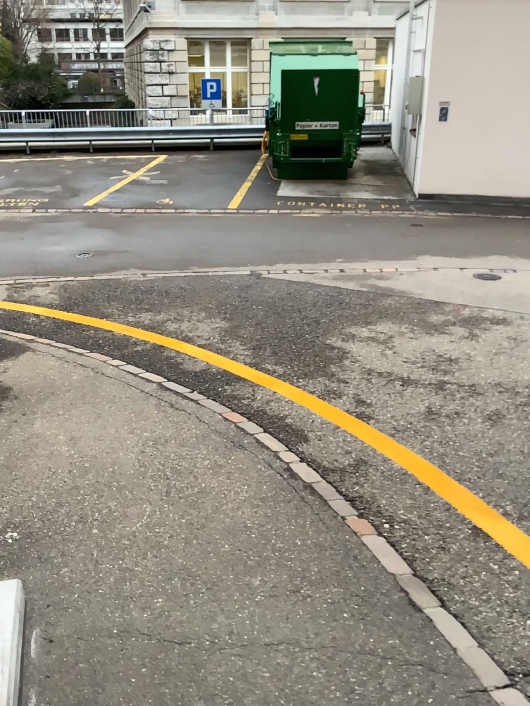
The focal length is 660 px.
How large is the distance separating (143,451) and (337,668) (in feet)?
5.74

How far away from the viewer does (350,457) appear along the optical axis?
3.74 m

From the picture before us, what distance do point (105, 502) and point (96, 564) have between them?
0.47 metres

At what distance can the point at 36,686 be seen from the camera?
7.40ft

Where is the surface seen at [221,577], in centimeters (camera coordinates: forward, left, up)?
(278, 18, -93)

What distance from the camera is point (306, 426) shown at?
4075 mm

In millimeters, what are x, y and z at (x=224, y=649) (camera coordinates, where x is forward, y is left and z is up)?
(2426, 146, -1074)

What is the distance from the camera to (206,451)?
3742mm

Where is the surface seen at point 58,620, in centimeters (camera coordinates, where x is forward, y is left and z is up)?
(253, 78, -102)

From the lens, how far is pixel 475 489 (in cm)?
343

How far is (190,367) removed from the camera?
16.0ft

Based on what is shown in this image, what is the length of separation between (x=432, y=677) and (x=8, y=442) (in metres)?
2.59

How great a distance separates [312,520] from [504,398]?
196 centimetres

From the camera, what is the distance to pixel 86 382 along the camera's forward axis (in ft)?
15.1

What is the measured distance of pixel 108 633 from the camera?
2.48 metres

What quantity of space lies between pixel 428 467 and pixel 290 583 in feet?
3.80

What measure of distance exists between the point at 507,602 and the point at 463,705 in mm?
592

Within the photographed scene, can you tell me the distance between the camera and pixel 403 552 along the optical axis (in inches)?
116
